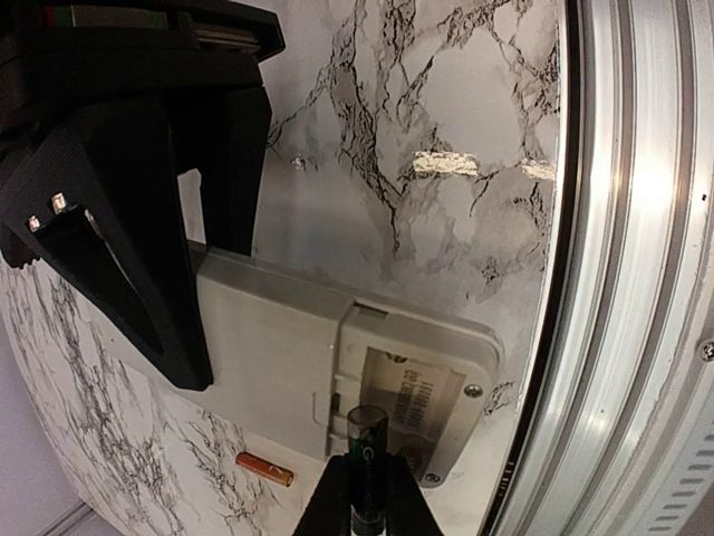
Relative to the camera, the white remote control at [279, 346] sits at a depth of 84 mm.
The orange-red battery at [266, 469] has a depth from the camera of 230 mm.
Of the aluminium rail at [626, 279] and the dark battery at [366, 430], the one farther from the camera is the aluminium rail.
